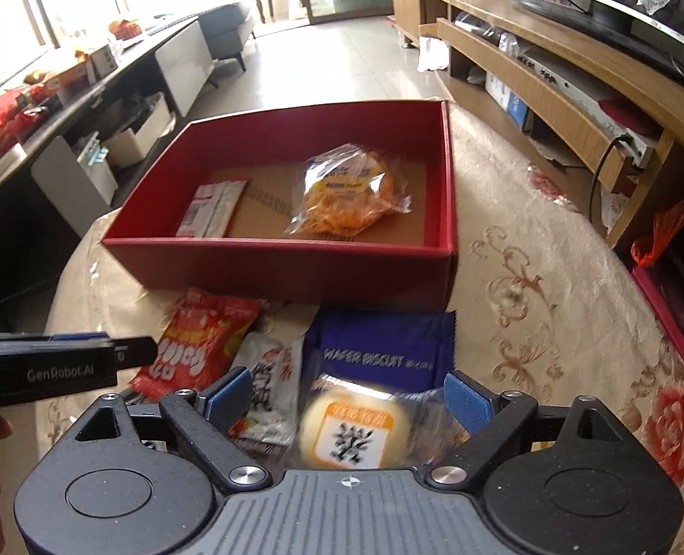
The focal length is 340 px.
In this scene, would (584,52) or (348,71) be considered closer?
(584,52)

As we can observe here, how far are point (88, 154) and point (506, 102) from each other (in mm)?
921

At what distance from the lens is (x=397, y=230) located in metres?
0.274

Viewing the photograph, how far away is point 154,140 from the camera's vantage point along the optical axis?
2.662ft

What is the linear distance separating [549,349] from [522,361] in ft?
0.079

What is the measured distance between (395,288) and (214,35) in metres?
1.651

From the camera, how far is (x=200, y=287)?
26.2 cm

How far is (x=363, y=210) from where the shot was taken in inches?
10.28

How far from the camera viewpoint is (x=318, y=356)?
21.4 cm

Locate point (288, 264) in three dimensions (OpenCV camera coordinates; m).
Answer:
(-0.033, -0.008, 0.211)

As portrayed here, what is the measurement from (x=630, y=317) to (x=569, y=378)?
0.085m

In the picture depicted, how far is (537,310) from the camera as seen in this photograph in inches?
8.62

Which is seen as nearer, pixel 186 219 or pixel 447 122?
pixel 447 122

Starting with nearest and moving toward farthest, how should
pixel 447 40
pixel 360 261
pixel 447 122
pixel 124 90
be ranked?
1. pixel 360 261
2. pixel 447 122
3. pixel 447 40
4. pixel 124 90

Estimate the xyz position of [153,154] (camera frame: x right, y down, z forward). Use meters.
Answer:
(-0.511, -0.342, 0.784)

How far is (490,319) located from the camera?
0.222m

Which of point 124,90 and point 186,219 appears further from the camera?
point 124,90

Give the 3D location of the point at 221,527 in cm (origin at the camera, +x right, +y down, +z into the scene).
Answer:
(-1.9, 3.9, 4.0)

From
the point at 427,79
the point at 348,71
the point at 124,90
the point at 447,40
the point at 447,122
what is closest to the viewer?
the point at 447,122

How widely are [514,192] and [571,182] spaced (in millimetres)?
347

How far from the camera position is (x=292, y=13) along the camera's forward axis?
223.0cm

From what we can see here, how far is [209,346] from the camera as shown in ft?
0.720

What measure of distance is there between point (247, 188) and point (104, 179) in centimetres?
56.8
